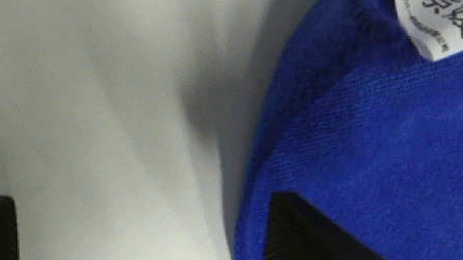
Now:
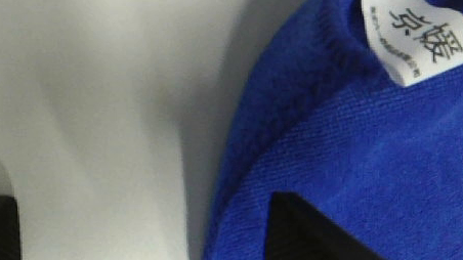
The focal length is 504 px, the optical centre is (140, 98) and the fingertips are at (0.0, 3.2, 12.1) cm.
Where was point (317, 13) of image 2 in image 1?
out of view
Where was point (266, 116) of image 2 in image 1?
[298, 85]
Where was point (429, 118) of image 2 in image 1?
[459, 94]
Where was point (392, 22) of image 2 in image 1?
[422, 1]
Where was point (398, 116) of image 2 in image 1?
[428, 91]
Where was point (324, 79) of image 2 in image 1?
[352, 48]
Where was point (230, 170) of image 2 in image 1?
[264, 138]
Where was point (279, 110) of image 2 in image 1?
[310, 78]
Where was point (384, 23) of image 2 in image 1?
[414, 2]
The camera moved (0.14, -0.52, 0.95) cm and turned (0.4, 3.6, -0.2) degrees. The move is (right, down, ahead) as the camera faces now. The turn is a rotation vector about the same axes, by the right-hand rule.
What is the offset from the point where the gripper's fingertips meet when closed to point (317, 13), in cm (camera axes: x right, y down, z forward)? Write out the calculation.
Same point in image 1: out of view, so can't triangulate
Depth ≈ 10.9 cm
Right of the camera = (x - centre x) · depth / focal length = (317 - 140) · 10.9 / 504 = 3.8 cm
Down from the camera = (y - centre y) · depth / focal length = (13 - 98) · 10.9 / 504 = -1.8 cm
From the fingertips = (right, down, depth) - fingertips = (3.8, -1.8, 10.9) - (0.0, 3.2, 12.1) = (3.8, -5.0, -1.2) cm
Between the fingers? no
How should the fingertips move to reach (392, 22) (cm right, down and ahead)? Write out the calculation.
Same point in image 1: (422, 1)
Lens distortion: small
With the camera's turn undone = (422, 1) rotated by (-0.4, -3.6, 0.2) degrees = (382, 9)
Shift in y = 9 - 22 = -13 px
Pixels from centre = 9 - 98 = -89 px
Depth = (focal length · move down - pixels from centre · move ahead) / shift = (504 · (-0.52) - (-89) · 0.95) / (-13) = (-262.08 - (-84.55)) / (-13) = -177.53 / (-13) = 13.7 cm
Right of the camera = (x - centre x) · depth / focal length = (392 - 140) · 13.7 / 504 = 6.8 cm
Down from the camera = (y - centre y) · depth / focal length = (22 - 98) · 13.7 / 504 = -2.1 cm
From the fingertips = (right, down, depth) - fingertips = (6.8, -2.1, 13.7) - (0.0, 3.2, 12.1) = (6.8, -5.3, 1.6) cm
Between the fingers? no
